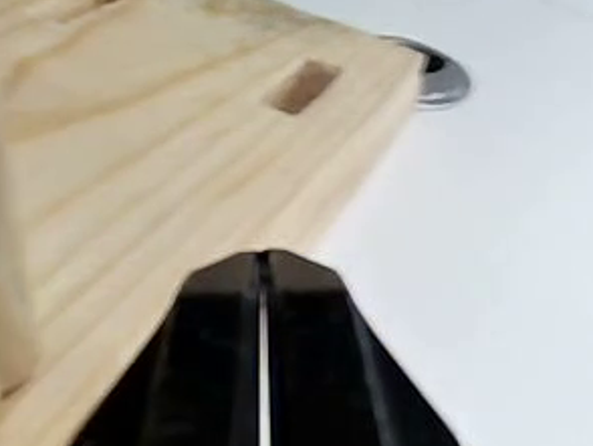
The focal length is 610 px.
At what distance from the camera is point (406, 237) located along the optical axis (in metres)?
0.19

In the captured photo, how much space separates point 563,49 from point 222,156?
224mm

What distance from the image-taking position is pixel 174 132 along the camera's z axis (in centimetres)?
17.2

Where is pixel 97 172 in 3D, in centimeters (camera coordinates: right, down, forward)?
(-5.1, -1.3, 15.4)

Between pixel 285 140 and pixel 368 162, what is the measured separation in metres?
0.04

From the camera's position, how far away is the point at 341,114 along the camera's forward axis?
0.19 m

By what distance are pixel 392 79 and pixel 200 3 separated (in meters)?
0.08

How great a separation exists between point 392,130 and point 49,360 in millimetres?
146

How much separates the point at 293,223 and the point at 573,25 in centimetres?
26.1

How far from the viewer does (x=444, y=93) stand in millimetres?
255

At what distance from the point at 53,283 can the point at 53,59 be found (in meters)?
0.10

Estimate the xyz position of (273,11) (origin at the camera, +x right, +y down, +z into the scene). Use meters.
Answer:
(-0.009, -0.081, 0.237)

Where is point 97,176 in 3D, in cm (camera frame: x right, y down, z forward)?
(-5.1, -1.2, 15.3)

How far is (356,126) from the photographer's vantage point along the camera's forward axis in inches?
7.39

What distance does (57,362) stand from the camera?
0.358 feet

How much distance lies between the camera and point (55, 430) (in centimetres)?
9.9

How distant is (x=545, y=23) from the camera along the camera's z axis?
34.3cm

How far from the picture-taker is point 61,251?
13.2cm
